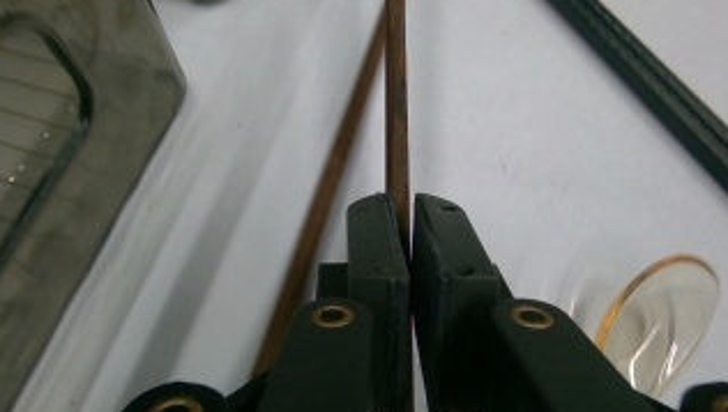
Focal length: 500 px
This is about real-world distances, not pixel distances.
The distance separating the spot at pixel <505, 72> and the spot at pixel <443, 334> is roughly 4.3 in.
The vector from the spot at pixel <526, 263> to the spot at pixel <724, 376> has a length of 2.1 in.
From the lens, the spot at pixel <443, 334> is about 3.0 in away.
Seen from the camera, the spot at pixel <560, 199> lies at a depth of 5.6 in.
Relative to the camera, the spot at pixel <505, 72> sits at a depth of 6.3 in.
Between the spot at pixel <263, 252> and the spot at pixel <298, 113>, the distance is 1.8 in.
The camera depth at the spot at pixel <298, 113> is 6.0 in.
